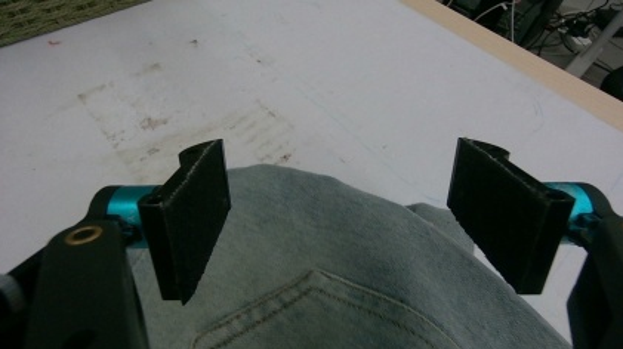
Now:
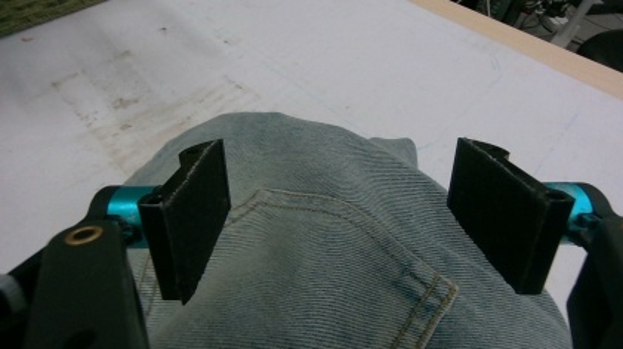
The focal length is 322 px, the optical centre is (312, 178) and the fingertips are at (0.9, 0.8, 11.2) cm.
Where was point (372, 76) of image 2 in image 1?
[410, 112]
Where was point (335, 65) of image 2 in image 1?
[372, 97]
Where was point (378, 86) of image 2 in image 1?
[416, 124]
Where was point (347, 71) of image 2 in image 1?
[384, 105]
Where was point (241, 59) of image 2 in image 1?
[275, 83]
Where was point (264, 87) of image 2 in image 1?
[298, 117]
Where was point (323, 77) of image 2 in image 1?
[359, 110]
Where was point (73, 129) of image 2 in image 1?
[99, 149]
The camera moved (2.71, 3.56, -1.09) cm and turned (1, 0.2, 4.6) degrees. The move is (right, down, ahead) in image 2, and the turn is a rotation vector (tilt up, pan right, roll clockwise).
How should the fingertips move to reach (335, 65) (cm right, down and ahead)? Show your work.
Same point in image 1: (372, 97)
Lens distortion: small
Corrected for the turn = (372, 97) rotated by (-1, -0.2, -4.6) degrees = (364, 99)
Shift in y = 99 - 65 = 34 px
Pixels from centre = 99 - 178 = -79 px
Depth = (focal length * move down - pixels from centre * move ahead) / shift = (322 * 3.56 - (-79) * (-1.09)) / 34 = (1146.32 - 86.11) / 34 = 1060.21 / 34 = 31.2 cm
Right of the camera = (x - centre x) * depth / focal length = (335 - 312) * 31.2 / 322 = 2.2 cm
Down from the camera = (y - centre y) * depth / focal length = (65 - 178) * 31.2 / 322 = -10.9 cm
From the fingertips = (right, down, depth) - fingertips = (2.2, -10.9, 31.2) - (0.9, 0.8, 11.2) = (1.3, -11.7, 20.0) cm
Would the fingertips close on that exact spot? no
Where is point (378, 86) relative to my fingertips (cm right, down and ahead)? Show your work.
Same point in image 1: (416, 124)
Lens distortion: small
Corrected for the turn = (416, 124) rotated by (-1, -0.2, -4.6) degrees = (410, 122)
Shift in y = 122 - 86 = 36 px
Pixels from centre = 122 - 178 = -56 px
Depth = (focal length * move down - pixels from centre * move ahead) / shift = (322 * 3.56 - (-56) * (-1.09)) / 36 = (1146.32 - 61.04) / 36 = 1085.28 / 36 = 30.1 cm
Right of the camera = (x - centre x) * depth / focal length = (378 - 312) * 30.1 / 322 = 6.2 cm
Down from the camera = (y - centre y) * depth / focal length = (86 - 178) * 30.1 / 322 = -8.6 cm
From the fingertips = (right, down, depth) - fingertips = (6.2, -8.6, 30.1) - (0.9, 0.8, 11.2) = (5.3, -9.4, 18.9) cm
Would the fingertips close on that exact spot? no
